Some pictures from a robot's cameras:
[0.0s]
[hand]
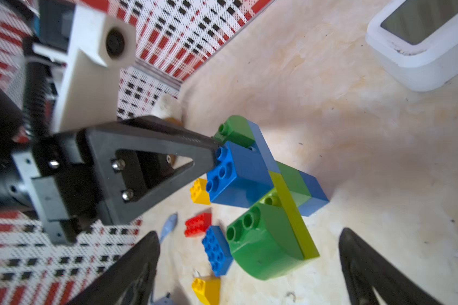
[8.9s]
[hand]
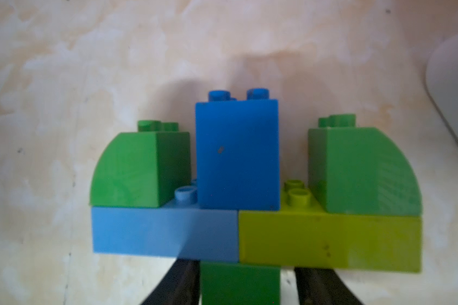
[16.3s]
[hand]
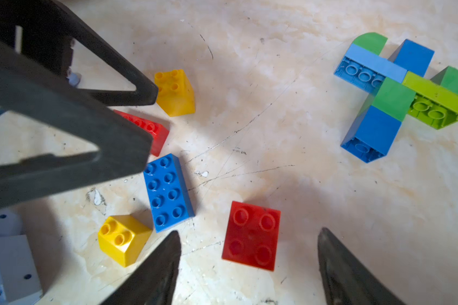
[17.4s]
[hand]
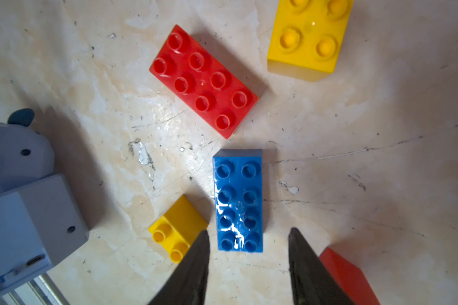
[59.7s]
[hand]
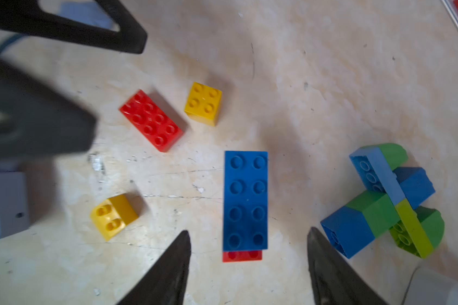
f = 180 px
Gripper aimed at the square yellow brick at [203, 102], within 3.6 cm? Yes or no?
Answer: no
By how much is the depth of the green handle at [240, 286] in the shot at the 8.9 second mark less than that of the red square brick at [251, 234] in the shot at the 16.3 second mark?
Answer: 3.9 cm
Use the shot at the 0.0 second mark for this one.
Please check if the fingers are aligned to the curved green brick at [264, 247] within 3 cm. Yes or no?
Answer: yes
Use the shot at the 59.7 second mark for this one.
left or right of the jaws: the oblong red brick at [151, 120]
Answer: left
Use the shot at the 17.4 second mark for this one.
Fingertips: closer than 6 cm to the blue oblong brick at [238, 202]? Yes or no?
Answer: yes
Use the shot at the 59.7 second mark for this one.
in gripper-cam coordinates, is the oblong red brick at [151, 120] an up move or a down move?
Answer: up
